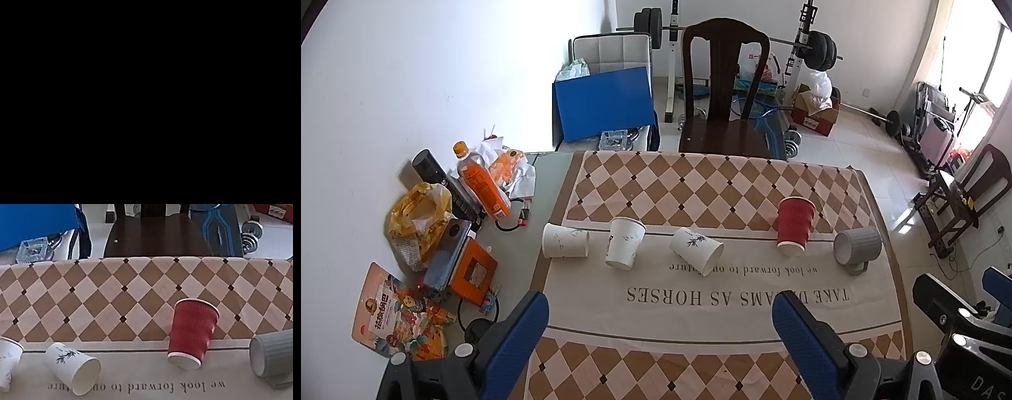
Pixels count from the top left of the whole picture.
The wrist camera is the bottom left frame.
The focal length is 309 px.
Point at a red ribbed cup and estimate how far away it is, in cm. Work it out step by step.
Location: (192, 331)
Edge pixels: (170, 327), (211, 339)
Size in the image = sqrt((211 - 170)^2 + (339 - 327)^2) = 43 px
Real size: about 7.9 cm
Depth = focal length * real size / size in the image = 309 * 7.9 / 43 = 56.8 cm
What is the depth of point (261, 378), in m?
0.596
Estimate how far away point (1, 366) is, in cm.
50.9
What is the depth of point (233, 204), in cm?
195.7
